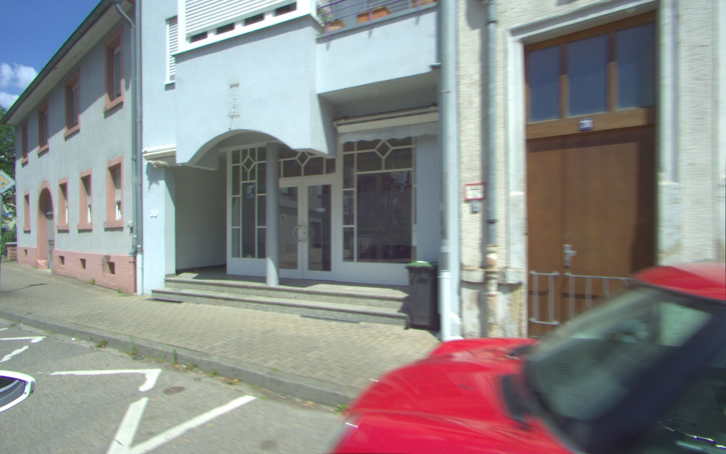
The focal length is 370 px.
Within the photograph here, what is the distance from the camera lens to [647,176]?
13.0 feet

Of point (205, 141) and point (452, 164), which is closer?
point (452, 164)

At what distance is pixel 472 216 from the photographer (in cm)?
472

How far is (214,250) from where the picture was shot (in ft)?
33.3

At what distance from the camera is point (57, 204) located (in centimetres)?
1366

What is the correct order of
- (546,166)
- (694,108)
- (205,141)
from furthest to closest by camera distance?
(205,141), (546,166), (694,108)

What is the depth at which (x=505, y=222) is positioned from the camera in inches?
178

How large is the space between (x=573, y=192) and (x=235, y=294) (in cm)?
587

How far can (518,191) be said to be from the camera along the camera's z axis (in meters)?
4.45

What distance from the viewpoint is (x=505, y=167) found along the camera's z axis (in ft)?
14.8

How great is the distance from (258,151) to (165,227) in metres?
2.61

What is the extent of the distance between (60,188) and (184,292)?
9.68 meters

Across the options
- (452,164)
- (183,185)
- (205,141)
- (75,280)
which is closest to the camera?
(452,164)

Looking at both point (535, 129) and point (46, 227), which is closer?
point (535, 129)

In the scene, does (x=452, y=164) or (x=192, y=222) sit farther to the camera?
(x=192, y=222)

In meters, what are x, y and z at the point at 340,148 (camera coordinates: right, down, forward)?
(-0.47, -1.65, 7.48)

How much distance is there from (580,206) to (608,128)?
33.9 inches

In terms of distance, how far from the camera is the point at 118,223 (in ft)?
30.6

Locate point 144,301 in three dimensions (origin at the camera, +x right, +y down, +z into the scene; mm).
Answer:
(-4510, 1335, 7639)

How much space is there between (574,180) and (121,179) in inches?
415

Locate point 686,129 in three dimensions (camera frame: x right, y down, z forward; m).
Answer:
(3.14, -0.97, 3.62)

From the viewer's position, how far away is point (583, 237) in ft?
14.0

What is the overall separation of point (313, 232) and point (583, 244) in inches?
200
